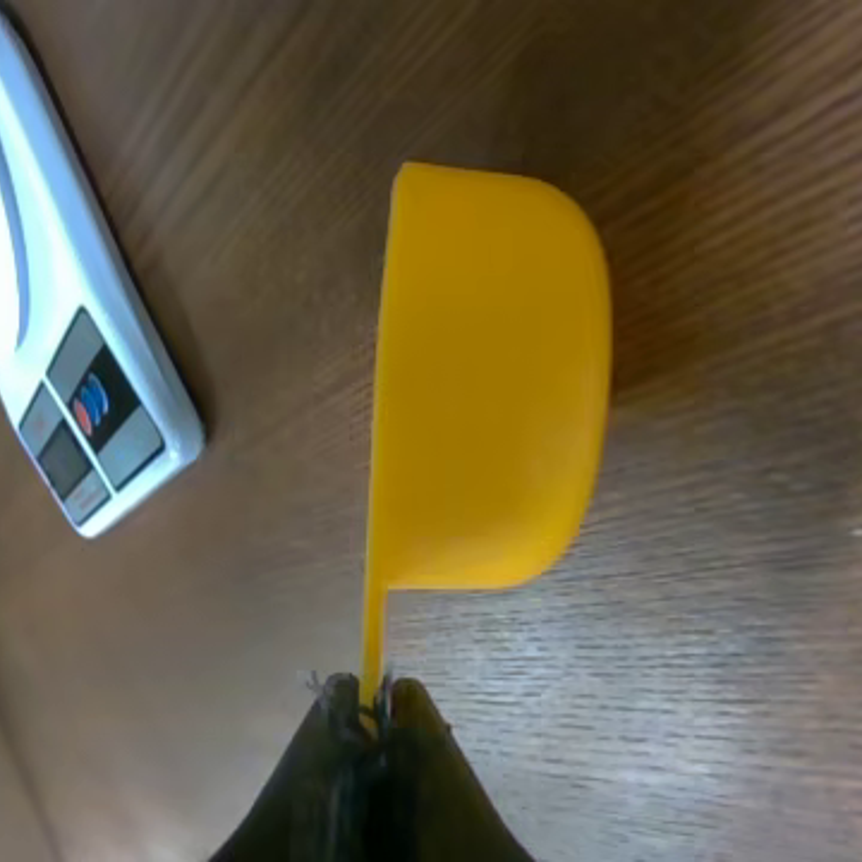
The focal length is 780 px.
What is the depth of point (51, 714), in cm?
66.4
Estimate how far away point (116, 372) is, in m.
0.264
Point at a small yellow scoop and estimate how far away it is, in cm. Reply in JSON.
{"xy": [496, 298], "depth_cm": 10.3}
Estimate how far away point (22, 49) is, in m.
0.272
